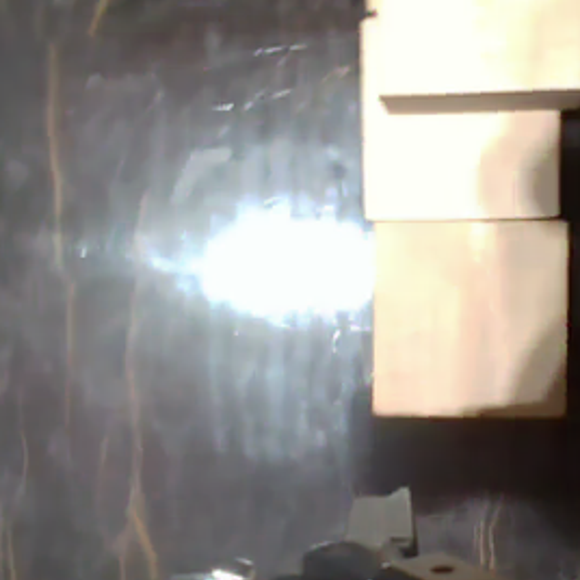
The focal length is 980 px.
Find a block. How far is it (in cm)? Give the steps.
Location: (470, 306)
Endpoints: (470, 223), (470, 416)
Span in pixels = 416 - 223 = 193 px
Actual span ~ 4.9 cm
Distance = focal length * actual span / span in pixels = 980 * 4.9 / 193 = 24.9 cm
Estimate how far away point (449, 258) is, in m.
0.25
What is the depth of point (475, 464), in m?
0.30
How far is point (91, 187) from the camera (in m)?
0.30
